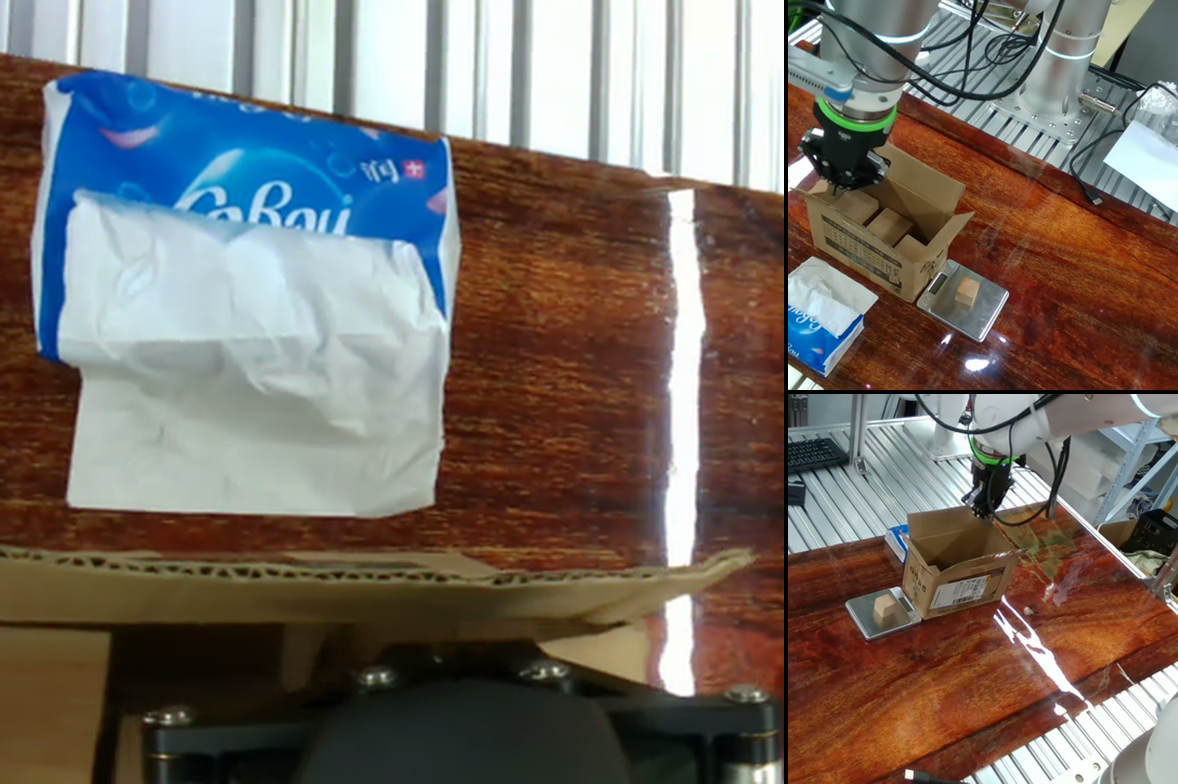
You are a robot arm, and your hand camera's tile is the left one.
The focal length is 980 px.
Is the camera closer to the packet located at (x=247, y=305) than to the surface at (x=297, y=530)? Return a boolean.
true
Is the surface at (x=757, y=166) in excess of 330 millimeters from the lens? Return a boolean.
true
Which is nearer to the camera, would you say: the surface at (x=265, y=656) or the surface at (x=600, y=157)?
the surface at (x=265, y=656)
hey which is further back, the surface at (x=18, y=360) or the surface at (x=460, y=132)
the surface at (x=460, y=132)
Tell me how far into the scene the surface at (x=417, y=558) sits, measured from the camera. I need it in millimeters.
393 millimeters
